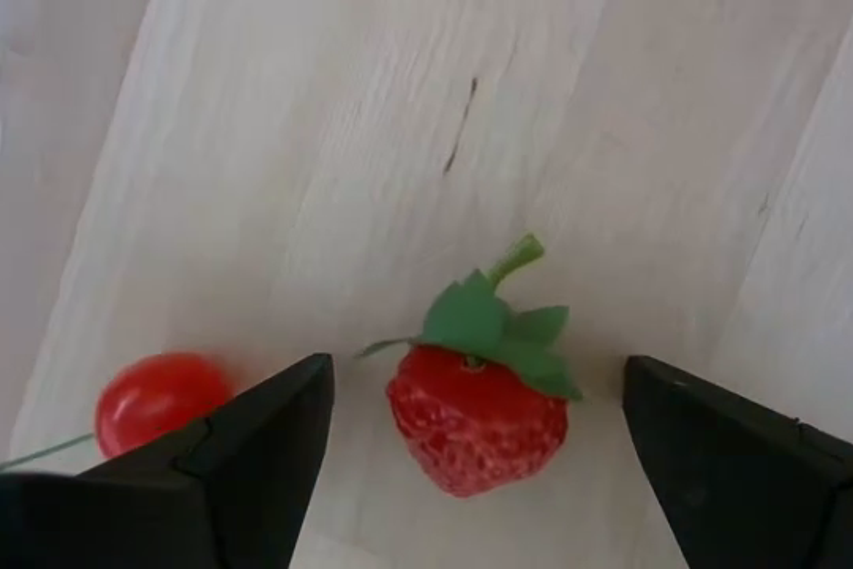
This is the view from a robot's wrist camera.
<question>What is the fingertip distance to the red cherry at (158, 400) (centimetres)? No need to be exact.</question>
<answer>6</answer>
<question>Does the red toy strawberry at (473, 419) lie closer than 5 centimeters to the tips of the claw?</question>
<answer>Yes.</answer>
